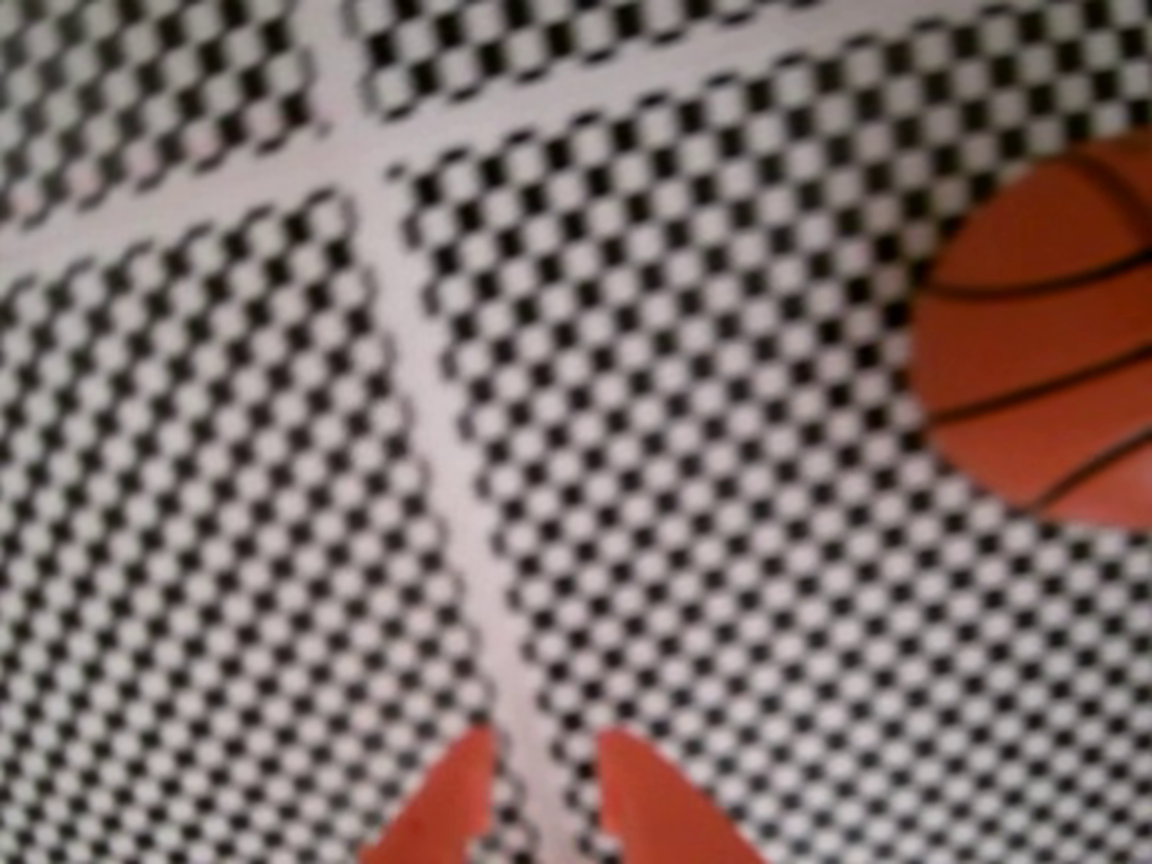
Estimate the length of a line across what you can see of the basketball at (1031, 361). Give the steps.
Physical span ≈ 4.8 cm
Endpoints: (1031, 171), (1031, 508)
Span in pixels = 508 − 171 = 337 px
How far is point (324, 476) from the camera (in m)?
0.130
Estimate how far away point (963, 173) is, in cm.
11.6
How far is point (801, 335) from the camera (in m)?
0.122
